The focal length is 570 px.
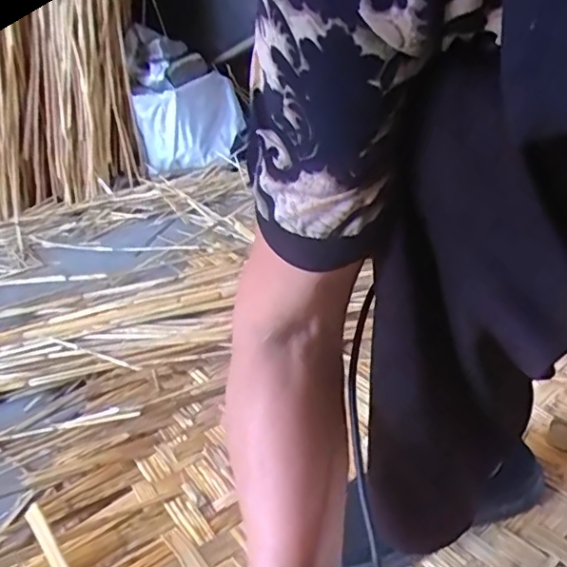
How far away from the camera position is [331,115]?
23.1 centimetres

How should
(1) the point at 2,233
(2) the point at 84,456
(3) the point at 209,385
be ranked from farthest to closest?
(1) the point at 2,233 > (3) the point at 209,385 > (2) the point at 84,456

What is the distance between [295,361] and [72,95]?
45.65 inches

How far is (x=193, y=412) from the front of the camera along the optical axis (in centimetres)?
72.3

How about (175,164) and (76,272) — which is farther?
(175,164)

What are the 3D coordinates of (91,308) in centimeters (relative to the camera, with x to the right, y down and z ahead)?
(-32.2, 4.2, 96.2)

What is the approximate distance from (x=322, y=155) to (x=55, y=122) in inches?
48.04

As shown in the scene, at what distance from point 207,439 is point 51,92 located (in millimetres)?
929

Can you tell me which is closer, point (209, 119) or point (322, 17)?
point (322, 17)

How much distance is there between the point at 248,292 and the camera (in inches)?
13.04

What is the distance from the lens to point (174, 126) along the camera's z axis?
1412 millimetres

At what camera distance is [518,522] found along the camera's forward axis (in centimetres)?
54.5

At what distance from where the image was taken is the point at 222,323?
0.836m

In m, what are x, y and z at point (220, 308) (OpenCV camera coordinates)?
(-0.097, 0.039, 0.881)

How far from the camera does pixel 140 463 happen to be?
2.116 ft

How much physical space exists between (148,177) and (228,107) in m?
0.275

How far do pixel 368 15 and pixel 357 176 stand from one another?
6.6 cm

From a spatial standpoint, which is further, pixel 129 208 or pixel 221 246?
pixel 129 208

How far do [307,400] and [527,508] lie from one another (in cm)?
35.1

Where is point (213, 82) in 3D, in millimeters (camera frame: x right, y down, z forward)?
(-178, -512, 1457)

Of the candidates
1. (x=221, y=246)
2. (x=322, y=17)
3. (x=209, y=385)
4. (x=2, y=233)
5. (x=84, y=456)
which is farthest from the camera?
(x=2, y=233)

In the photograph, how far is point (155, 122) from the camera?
1.402 metres

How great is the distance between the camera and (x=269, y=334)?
327 mm
